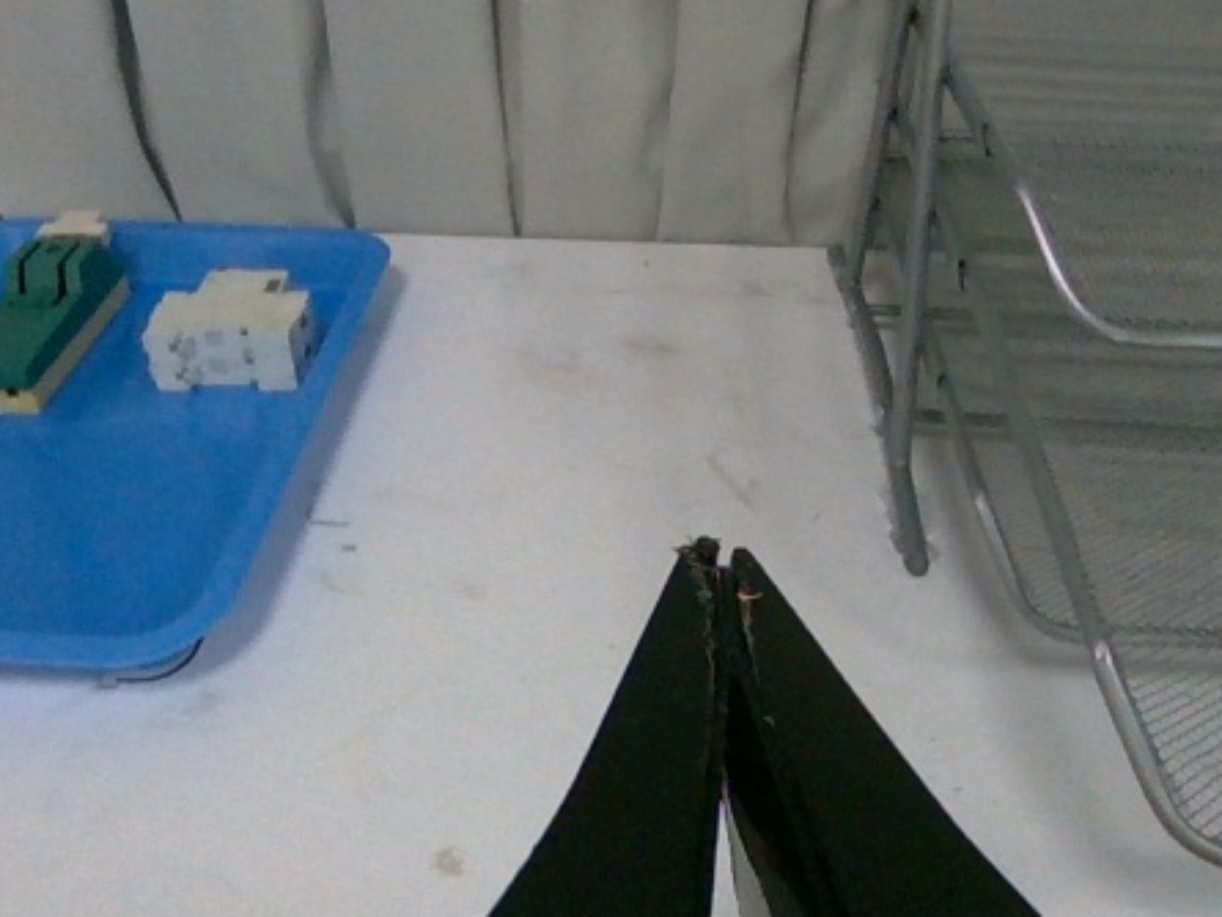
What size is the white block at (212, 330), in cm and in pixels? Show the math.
Actual size ≈ 8.3 cm
Opposite edges: (146, 330), (314, 330)
Size in pixels = 314 − 146 = 168 px
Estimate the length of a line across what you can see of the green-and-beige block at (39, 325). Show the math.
Actual size ≈ 5.6 cm
Opposite edges: (2, 297), (83, 358)
Size in pixels = √((83 − 2)² + (358 − 297)²) = 101 px
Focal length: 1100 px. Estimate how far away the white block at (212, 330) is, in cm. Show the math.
Depth = focal length × actual size / size in pixels = 1100 × 8.3 / 168 = 54.3 cm
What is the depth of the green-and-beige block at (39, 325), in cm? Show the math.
Depth = focal length × actual size / size in pixels = 1100 × 5.6 / 101 = 61.0 cm
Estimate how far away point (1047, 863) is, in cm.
35.4
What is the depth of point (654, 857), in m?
0.06
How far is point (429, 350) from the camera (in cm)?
60.7
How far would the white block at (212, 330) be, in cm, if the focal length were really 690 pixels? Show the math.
Depth = focal length × actual size / size in pixels = 690 × 8.3 / 168 = 34.1 cm
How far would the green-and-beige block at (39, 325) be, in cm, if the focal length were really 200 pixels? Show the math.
Depth = focal length × actual size / size in pixels = 200 × 5.6 / 101 = 11.1 cm
